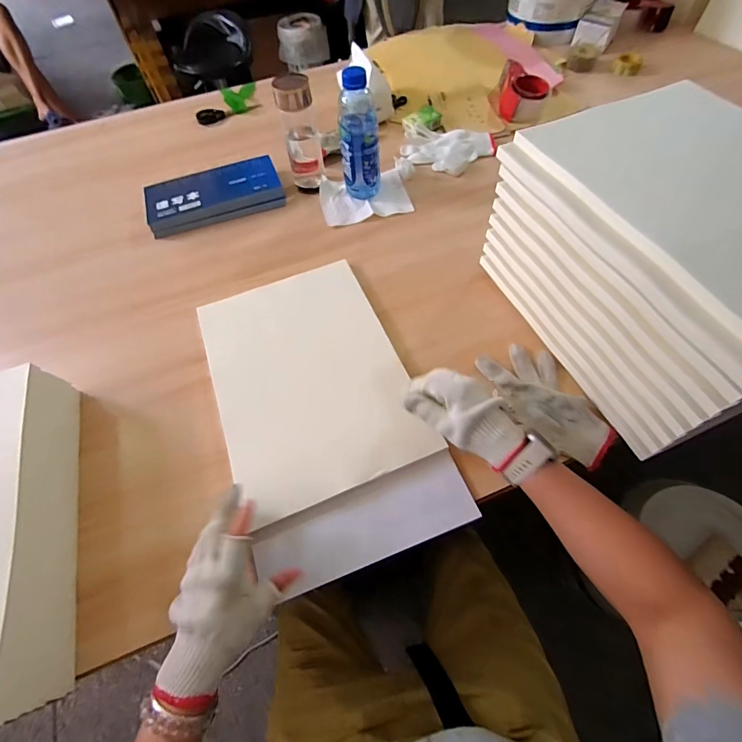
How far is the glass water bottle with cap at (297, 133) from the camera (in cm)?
71.5
